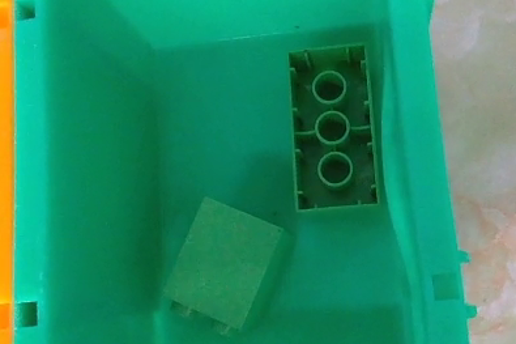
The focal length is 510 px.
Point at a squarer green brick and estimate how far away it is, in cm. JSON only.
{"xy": [222, 263], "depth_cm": 18.0}
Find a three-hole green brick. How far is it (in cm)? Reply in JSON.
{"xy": [333, 128], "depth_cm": 19.8}
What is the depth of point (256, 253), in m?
0.180
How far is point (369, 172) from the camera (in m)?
0.196
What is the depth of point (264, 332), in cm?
20.8
